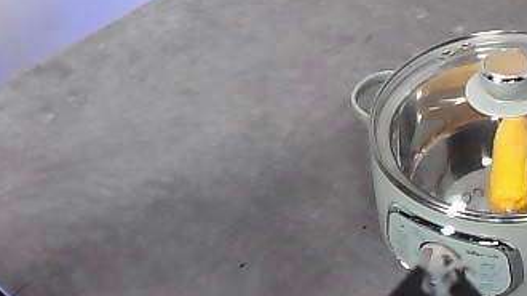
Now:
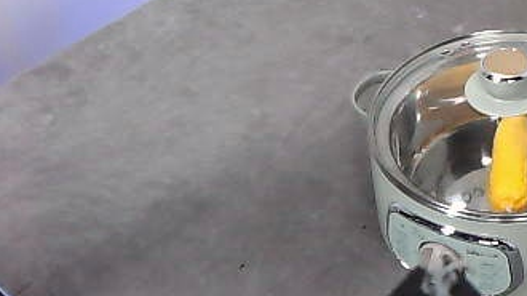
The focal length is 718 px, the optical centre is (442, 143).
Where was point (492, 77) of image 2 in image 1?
[493, 78]
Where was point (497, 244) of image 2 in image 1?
[497, 244]
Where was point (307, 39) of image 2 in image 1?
[307, 39]
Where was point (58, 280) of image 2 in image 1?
[58, 279]
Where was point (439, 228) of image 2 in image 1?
[439, 228]
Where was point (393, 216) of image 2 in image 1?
[393, 216]
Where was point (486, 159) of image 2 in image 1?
[486, 159]
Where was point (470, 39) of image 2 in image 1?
[471, 39]
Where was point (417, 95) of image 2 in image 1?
[418, 95]
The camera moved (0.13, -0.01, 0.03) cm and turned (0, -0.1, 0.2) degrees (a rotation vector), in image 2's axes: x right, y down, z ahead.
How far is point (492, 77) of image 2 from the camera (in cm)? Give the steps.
Match in image 1: (493, 78)
Lens distortion: small
Without the rotation = (493, 78) rotated by (0, 0.1, -0.2) degrees = (494, 78)
Disparity in x = 494 − 492 = 2 px, too small to triangulate
Depth by eye ≈ 57.2 cm
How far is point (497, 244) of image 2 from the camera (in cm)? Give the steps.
Match in image 1: (497, 244)
Lens distortion: small
Without the rotation = (497, 244) rotated by (0, 0.1, -0.2) degrees = (499, 244)
Disparity in x = 499 − 497 = 2 px, too small to triangulate
Depth by eye ≈ 54.7 cm
